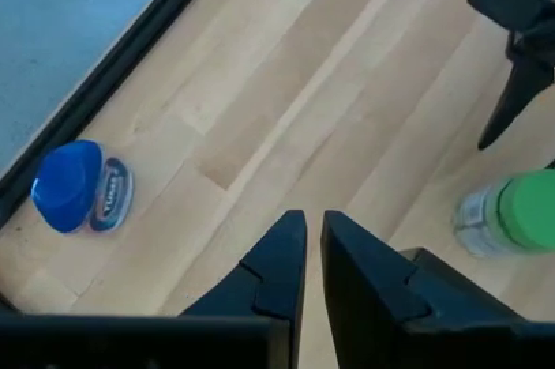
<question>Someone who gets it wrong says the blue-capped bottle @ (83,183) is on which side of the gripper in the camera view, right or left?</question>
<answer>right</answer>
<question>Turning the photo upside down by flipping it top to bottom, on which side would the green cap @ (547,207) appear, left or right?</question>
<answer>right</answer>
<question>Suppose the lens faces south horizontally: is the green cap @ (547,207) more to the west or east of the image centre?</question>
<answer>west</answer>
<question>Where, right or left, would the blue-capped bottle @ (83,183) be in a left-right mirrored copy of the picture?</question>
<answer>right</answer>
